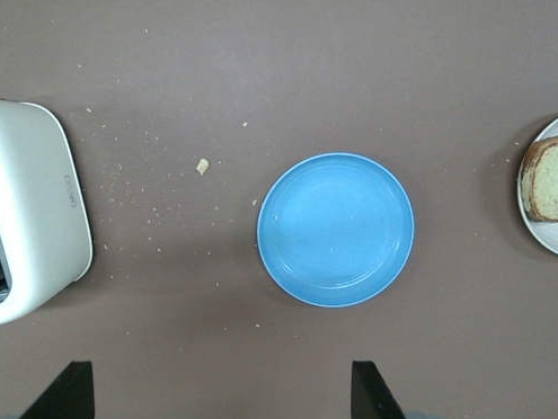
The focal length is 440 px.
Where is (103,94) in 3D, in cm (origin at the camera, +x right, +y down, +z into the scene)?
(-21.9, -14.4, 52.7)

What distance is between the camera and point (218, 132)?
0.55 meters

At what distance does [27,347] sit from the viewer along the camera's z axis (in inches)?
22.41

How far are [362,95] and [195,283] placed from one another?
1.064ft

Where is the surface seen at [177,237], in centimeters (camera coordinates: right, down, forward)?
(-13.3, 3.6, 56.3)

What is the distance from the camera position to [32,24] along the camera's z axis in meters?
0.51

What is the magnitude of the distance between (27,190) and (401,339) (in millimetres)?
499

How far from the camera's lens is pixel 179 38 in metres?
0.53

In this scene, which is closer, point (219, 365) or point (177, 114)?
point (177, 114)

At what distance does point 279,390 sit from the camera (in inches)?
23.91

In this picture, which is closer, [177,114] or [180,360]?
[177,114]

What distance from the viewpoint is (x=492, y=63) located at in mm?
562

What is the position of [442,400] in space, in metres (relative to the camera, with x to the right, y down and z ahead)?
(0.229, 0.269, 0.629)

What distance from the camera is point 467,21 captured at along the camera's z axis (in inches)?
21.71

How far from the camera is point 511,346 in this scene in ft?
2.05

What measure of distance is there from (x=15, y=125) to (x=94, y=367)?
0.34 m

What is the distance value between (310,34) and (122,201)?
12.44 inches

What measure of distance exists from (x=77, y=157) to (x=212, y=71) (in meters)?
0.20

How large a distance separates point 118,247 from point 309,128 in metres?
0.29

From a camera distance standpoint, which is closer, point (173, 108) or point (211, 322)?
point (173, 108)

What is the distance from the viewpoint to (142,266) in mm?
565
